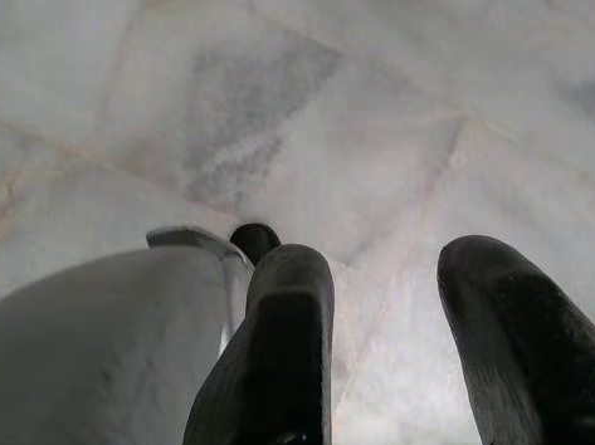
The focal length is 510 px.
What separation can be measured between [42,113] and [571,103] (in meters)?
0.68

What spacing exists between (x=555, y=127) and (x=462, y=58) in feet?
0.50

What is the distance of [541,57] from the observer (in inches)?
25.54

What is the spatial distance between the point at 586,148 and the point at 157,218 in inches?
22.16

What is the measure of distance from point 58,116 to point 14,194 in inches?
4.37

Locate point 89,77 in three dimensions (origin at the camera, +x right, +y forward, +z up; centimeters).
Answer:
(-25.6, 64.8, 17.9)

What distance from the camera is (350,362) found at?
64.4cm

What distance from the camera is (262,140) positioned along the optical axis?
644mm

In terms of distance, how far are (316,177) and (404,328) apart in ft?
0.73

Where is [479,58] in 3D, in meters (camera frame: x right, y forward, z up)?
(0.236, 0.647, 0.212)

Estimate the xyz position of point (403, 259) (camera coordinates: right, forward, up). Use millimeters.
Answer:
(136, 644, -48)

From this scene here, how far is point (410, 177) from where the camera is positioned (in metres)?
0.64

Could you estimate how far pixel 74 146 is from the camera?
64.8 cm

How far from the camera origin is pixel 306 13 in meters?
0.65

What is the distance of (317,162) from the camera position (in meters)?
0.64

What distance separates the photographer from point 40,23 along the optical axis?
0.65 metres

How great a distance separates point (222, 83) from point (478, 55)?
0.33m

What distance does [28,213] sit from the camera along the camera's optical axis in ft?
2.13
